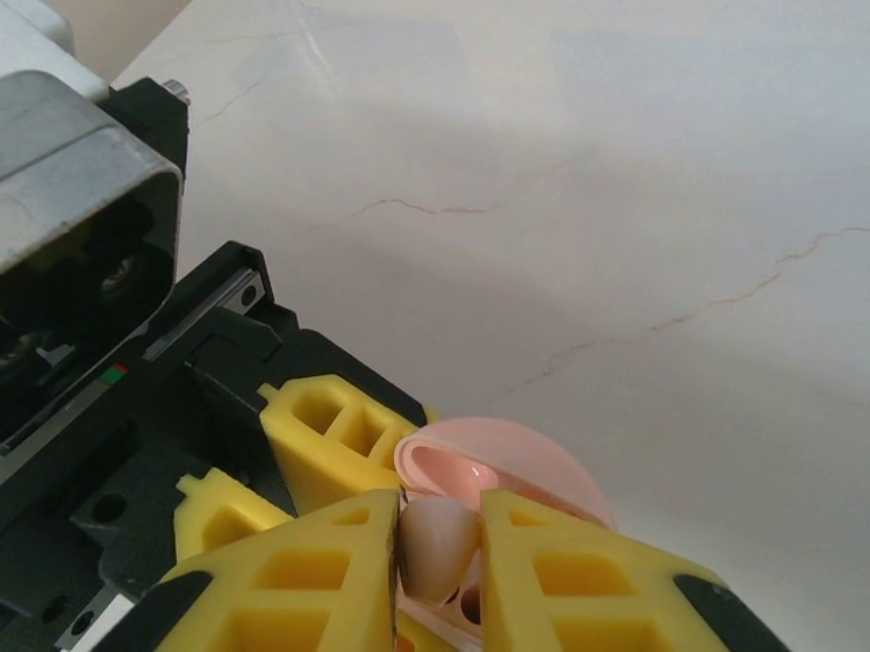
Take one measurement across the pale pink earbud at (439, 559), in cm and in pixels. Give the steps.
True size: about 1.8 cm
Edges: (439, 496), (439, 606)
Size in pixels = 606 - 496 = 110 px
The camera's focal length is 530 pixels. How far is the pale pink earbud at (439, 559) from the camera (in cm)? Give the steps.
Distance from the camera = focal length * true size / size in pixels = 530 * 1.8 / 110 = 8.7 cm
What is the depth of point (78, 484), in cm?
10.2
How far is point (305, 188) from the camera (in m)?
0.369
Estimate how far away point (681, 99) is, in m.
0.302
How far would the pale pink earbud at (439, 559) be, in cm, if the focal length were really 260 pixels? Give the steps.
Distance from the camera = focal length * true size / size in pixels = 260 * 1.8 / 110 = 4.3 cm
